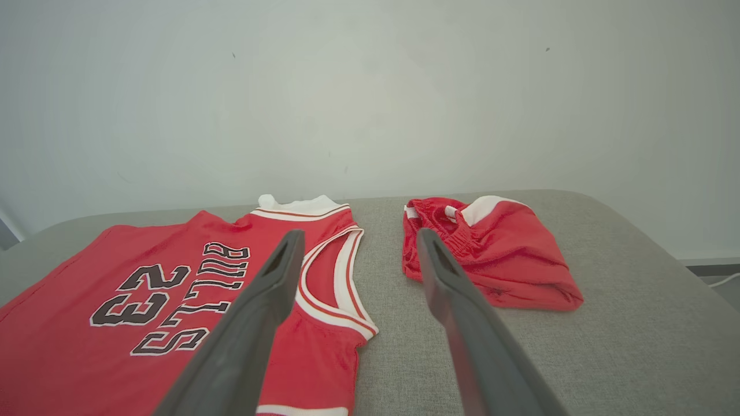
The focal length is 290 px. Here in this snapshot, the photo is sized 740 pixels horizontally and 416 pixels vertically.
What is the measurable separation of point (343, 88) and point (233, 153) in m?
0.278

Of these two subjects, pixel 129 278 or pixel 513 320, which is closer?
pixel 513 320

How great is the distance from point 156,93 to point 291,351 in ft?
1.983

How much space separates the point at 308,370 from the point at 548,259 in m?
0.238

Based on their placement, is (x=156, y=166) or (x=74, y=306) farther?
(x=156, y=166)

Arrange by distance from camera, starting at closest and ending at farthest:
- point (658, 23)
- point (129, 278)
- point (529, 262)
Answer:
point (529, 262) < point (129, 278) < point (658, 23)

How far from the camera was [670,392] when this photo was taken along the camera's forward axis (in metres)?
0.191

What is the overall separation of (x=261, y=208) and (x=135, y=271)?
169 mm

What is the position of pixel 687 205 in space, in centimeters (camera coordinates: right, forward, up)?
(68.3, 57.3, 0.6)

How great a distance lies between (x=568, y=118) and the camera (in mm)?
520

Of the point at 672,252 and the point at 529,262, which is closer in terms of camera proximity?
the point at 529,262

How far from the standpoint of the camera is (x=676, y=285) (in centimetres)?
27.1

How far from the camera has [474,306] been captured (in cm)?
7.5

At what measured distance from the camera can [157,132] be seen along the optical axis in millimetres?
609

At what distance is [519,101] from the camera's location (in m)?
0.514

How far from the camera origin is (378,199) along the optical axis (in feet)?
1.557

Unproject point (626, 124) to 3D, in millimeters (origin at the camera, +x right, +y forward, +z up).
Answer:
(484, 513, 157)

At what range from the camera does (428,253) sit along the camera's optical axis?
0.315 feet

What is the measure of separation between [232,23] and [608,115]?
70.0 cm

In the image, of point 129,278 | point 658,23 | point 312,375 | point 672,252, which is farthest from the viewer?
point 672,252

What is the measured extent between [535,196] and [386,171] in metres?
0.281

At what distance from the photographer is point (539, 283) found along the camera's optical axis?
0.256 metres

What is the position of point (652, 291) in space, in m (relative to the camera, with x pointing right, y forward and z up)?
(0.279, 0.267, -0.081)
